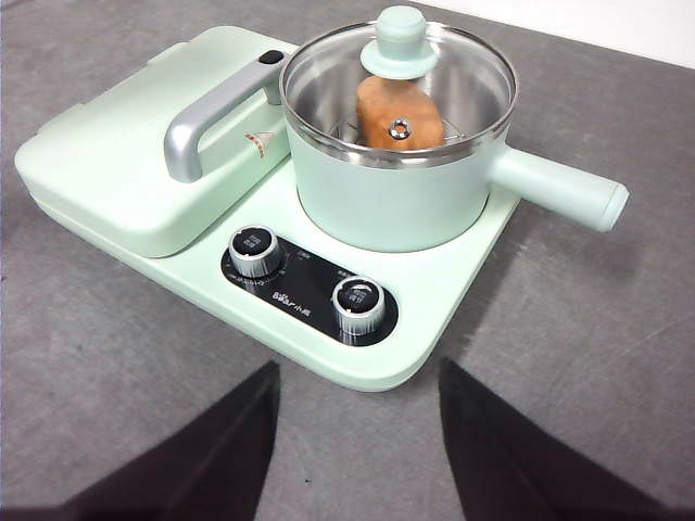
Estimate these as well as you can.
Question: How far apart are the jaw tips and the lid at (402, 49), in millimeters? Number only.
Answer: 237

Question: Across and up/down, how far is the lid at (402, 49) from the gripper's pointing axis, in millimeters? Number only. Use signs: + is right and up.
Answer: (28, 83)

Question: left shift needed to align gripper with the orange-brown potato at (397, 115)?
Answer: Nope.

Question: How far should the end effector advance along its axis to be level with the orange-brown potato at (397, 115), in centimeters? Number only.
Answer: 22.9

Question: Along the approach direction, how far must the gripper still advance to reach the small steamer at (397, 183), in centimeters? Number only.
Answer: 19.2

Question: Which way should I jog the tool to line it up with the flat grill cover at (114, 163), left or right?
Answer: left

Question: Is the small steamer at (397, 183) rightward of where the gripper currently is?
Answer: Yep.

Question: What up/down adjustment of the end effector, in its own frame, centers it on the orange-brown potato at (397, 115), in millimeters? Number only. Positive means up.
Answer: 44

